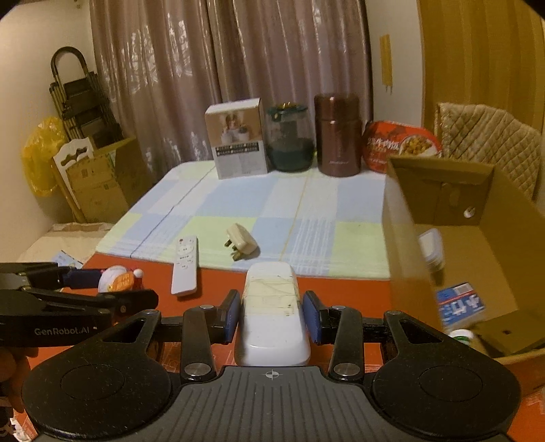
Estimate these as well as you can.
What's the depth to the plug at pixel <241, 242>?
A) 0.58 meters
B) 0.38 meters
B
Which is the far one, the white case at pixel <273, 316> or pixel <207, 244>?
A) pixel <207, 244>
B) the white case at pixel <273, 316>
A
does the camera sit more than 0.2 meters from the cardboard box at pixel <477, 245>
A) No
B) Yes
B
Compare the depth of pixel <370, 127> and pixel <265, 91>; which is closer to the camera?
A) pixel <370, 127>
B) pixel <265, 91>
A
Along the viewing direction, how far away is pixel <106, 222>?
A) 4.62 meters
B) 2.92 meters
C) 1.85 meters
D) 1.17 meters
D
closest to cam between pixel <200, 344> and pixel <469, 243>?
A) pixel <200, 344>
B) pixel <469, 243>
A
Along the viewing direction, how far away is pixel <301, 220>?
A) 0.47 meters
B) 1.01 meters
A
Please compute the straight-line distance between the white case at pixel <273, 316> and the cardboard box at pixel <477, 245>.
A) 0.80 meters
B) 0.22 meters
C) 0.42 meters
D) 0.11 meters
C
